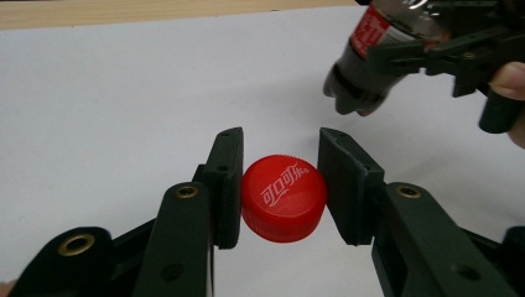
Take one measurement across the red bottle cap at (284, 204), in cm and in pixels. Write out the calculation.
Physical size ≈ 3.0 cm
Edges: (284, 155), (284, 241)
Apparent size = 241 - 155 = 86 px
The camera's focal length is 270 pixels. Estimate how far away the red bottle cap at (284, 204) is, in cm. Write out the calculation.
Distance = focal length * physical size / apparent size = 270 * 3.0 / 86 = 9.4 cm
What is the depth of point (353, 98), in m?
0.26
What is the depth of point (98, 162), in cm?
24.7
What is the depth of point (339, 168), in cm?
9.1
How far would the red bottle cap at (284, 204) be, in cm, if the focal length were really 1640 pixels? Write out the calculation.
Distance = focal length * physical size / apparent size = 1640 * 3.0 / 86 = 57.2 cm
